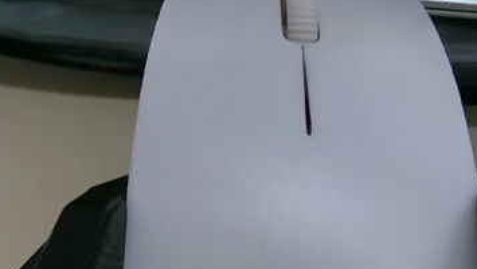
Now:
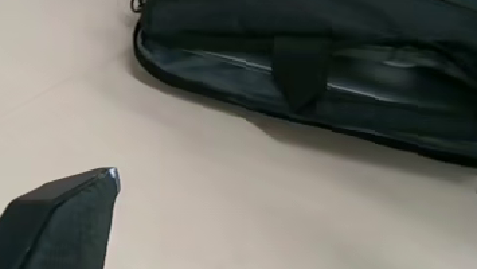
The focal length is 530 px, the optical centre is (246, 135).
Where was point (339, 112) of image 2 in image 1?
hidden
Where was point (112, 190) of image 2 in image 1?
on the gripper
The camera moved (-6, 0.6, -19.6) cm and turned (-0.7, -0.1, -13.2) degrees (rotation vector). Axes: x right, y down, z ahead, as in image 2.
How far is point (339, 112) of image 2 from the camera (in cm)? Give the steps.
Match in image 1: hidden, so can't triangulate
Depth ~ 35.1 cm
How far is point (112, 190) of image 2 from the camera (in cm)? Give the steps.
Match in image 1: it moves with the camera, so can't triangulate
Depth ~ 10.0 cm
